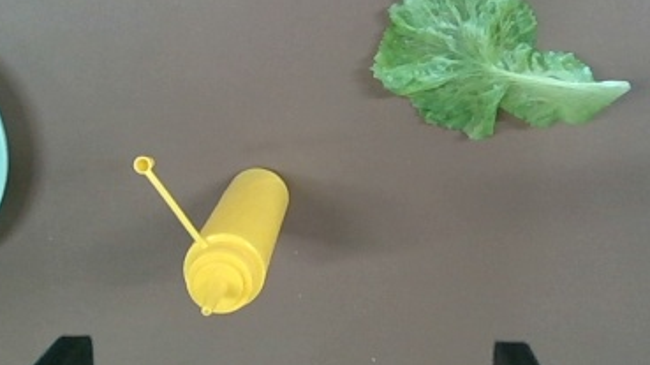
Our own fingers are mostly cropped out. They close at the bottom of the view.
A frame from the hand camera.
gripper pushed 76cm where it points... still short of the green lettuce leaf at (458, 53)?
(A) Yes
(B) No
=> B
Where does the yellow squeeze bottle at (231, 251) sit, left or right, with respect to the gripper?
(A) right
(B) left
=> B
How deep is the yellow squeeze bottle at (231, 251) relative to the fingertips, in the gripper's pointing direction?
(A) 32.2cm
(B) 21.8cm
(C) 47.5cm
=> B
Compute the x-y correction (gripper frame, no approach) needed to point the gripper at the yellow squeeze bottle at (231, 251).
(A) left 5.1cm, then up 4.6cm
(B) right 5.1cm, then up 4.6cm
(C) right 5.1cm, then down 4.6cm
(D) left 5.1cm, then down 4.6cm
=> D
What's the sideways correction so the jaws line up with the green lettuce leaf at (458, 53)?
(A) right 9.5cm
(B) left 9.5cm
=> A
